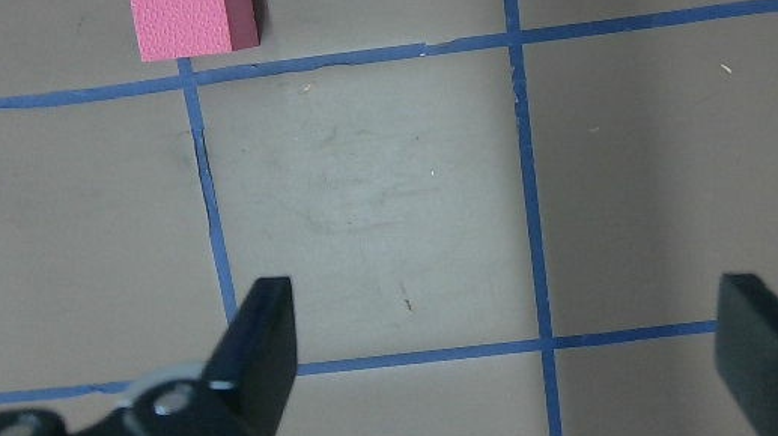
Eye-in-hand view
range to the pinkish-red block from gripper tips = 351 mm
